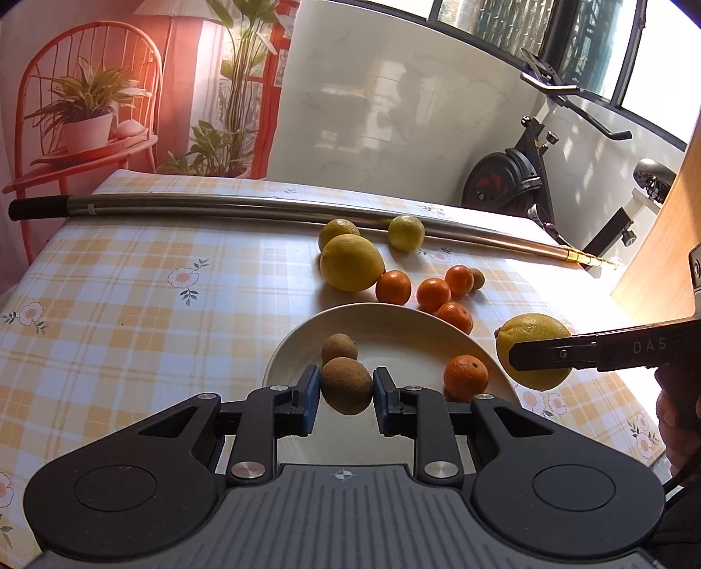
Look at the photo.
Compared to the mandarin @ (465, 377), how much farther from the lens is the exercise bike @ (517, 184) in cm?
92.3 centimeters
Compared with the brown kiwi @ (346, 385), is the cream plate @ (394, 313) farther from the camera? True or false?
True
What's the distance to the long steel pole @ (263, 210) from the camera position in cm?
38.9 centimeters
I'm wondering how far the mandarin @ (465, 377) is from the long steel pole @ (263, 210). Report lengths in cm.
30.0 centimeters
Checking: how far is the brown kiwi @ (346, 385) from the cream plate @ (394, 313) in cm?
15.3 centimeters
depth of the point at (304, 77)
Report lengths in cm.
113.9 centimeters
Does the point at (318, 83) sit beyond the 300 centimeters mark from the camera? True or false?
False
